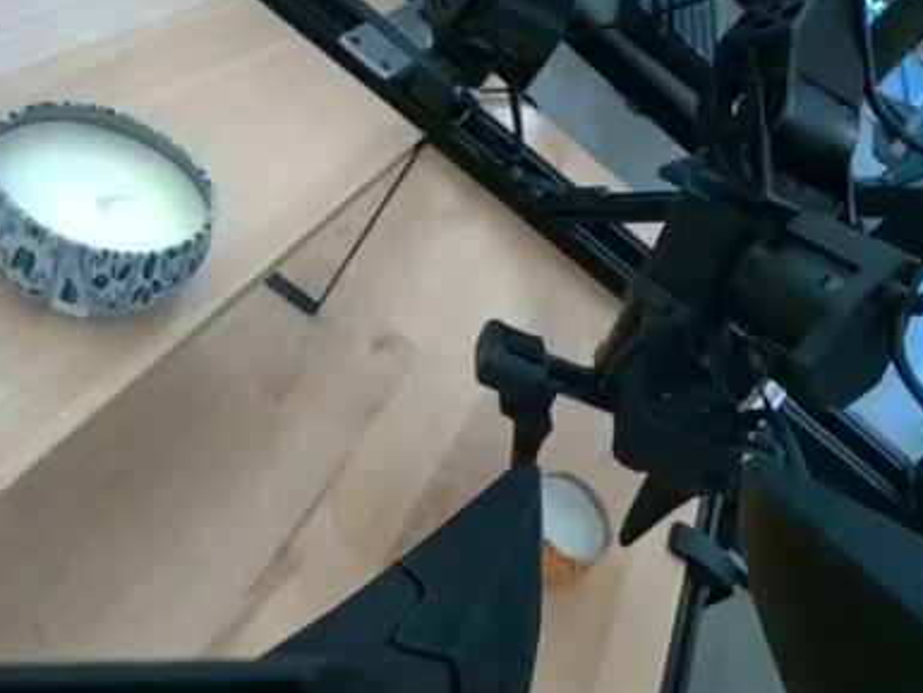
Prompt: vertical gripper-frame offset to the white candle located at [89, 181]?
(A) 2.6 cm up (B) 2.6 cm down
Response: A

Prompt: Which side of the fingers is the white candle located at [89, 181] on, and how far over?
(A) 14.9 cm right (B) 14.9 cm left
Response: B

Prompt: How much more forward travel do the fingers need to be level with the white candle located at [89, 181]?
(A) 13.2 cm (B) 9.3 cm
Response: A

